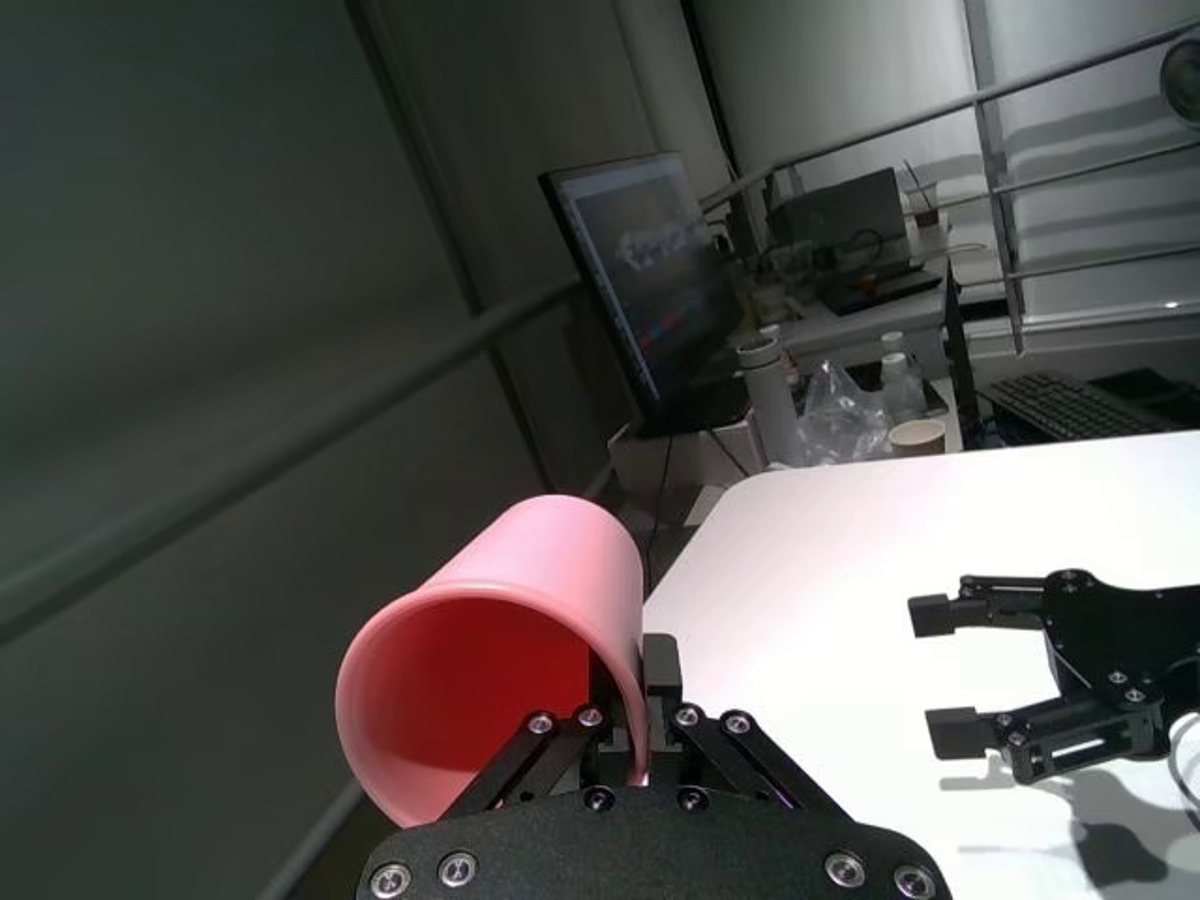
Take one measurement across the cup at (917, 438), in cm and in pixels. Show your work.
Actual span ≈ 7.0 cm
Edges: (889, 438), (944, 438)
Span in the image = 944 − 889 = 55 px
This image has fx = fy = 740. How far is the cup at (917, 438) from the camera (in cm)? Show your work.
Depth = focal length × actual span ÷ span in the image = 740 × 7.0 ÷ 55 = 94.2 cm
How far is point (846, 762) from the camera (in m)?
0.422
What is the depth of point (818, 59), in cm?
289.5
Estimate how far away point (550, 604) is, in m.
0.141
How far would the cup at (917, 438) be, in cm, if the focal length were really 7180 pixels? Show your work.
Depth = focal length × actual span ÷ span in the image = 7180 × 7.0 ÷ 55 = 913.8 cm
